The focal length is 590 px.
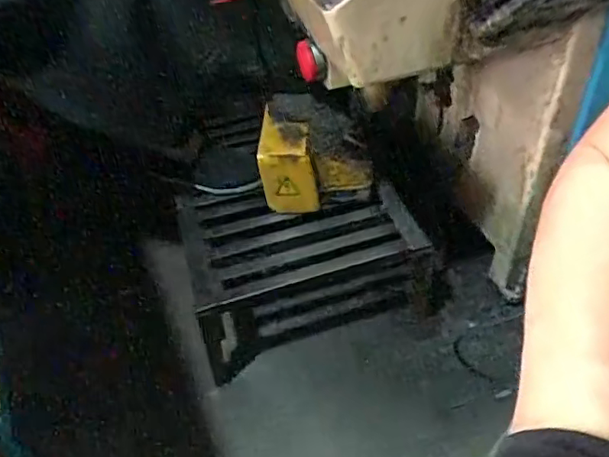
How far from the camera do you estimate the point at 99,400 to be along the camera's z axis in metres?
1.07

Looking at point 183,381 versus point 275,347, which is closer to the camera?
point 183,381

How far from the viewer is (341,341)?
4.132 feet

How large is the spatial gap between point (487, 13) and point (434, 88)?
0.53m

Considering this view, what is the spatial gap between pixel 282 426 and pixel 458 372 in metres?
0.39

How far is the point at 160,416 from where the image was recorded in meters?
1.10

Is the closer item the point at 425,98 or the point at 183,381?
the point at 183,381

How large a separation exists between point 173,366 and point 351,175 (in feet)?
1.65

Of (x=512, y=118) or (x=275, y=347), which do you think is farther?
(x=275, y=347)

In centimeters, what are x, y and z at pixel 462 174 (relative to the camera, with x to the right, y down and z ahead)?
(34.0, -11.6, 124.5)

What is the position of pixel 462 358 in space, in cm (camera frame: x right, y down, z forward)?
(34.3, 28.3, 125.5)

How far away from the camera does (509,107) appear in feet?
3.59

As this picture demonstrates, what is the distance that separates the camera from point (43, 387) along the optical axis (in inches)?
41.16

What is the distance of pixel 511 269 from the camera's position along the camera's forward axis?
50.63 inches

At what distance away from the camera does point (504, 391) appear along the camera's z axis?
120.2cm

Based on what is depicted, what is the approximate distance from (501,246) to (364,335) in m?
0.36

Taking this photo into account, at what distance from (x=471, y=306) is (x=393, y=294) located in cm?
17.6

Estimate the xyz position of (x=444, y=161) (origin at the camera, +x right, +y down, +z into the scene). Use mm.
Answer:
(303, -145, 1257)

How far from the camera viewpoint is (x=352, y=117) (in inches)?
49.60

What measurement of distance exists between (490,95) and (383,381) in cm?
63.2

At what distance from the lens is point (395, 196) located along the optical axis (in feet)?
4.03
